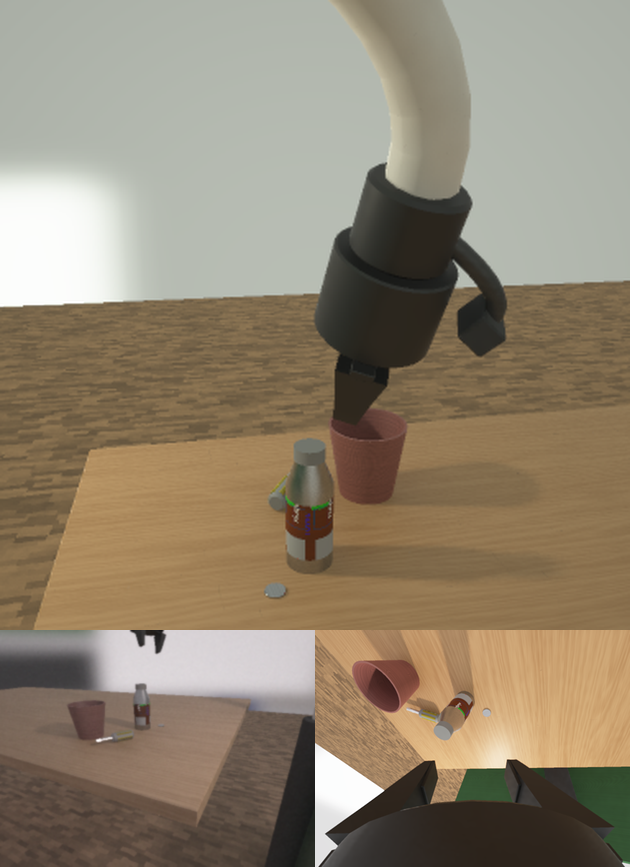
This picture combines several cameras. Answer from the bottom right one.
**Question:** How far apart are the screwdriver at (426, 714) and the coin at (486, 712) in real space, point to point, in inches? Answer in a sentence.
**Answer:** From the screwdriver at (426, 714) to the coin at (486, 712) it is 6.1 in.

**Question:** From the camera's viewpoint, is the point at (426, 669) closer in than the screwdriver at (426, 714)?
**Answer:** Yes

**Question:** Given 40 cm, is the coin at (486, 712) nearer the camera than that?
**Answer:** Yes

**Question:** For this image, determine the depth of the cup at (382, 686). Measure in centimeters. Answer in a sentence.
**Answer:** The camera is separated from the cup at (382, 686) by 26.9 cm.

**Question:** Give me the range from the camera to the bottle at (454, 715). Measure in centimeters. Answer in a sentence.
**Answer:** The bottle at (454, 715) lies at roughly 21.1 cm from the camera.

